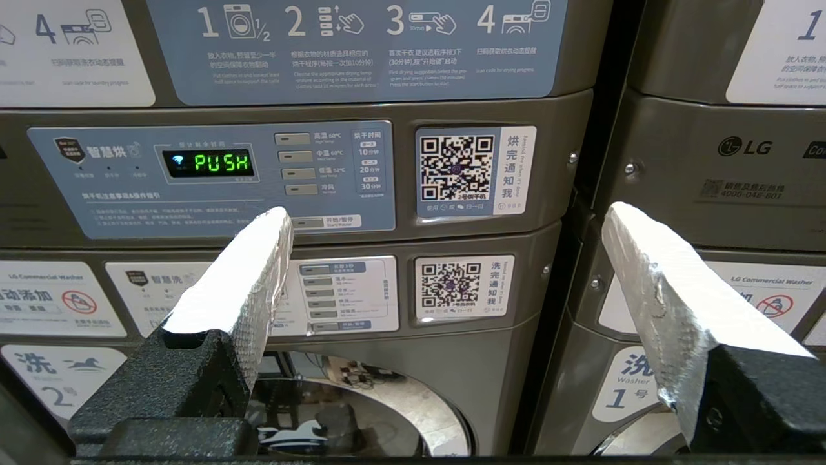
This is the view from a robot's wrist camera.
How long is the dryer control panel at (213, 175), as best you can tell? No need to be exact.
~28 cm

